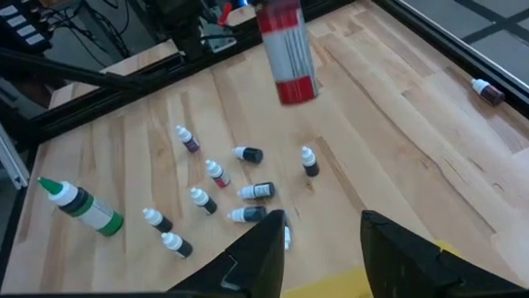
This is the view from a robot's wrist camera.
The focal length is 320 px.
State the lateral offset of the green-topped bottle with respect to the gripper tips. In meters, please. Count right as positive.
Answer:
-0.284
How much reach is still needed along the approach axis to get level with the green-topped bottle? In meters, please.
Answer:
0.253
